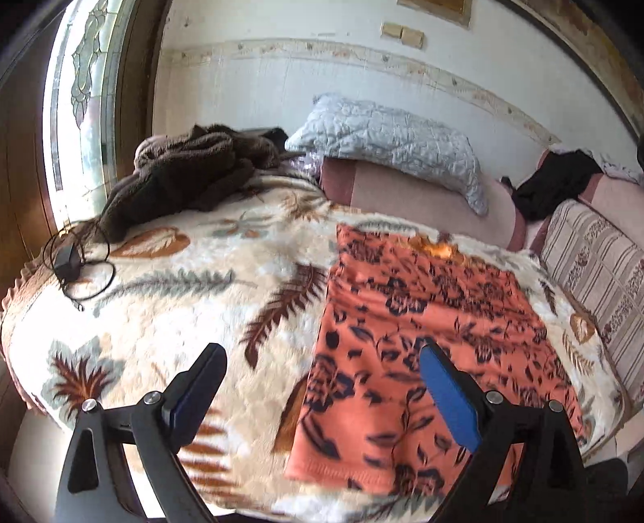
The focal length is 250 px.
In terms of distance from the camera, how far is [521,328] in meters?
0.34

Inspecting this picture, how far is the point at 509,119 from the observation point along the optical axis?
74.7 cm

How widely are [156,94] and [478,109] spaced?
142.1 centimetres

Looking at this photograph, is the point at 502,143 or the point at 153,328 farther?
the point at 502,143

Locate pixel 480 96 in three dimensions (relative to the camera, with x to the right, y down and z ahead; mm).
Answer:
(672, -716, 728)

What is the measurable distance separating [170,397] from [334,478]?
16.6 cm

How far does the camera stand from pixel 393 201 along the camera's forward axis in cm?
73.1

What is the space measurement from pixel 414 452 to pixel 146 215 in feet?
1.93

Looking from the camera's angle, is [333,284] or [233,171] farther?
[233,171]

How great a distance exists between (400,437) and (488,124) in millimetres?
1167

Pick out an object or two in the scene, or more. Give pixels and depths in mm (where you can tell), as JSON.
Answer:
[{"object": "black garment", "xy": [554, 188]}, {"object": "brown fleece garment", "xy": [188, 171], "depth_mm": 469}, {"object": "grey quilted pillow", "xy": [387, 139], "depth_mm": 613}, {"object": "cream leaf-pattern blanket", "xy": [180, 289], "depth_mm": 301}]

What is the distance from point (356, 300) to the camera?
34.4cm

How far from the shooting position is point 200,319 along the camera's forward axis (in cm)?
26.7

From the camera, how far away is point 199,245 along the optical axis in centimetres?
39.8

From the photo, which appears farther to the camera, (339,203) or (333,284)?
(339,203)

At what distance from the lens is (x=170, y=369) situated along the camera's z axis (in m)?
0.20

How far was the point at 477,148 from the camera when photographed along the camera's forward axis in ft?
2.78

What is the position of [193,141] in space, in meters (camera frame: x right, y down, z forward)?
(-0.320, -0.307, 0.516)
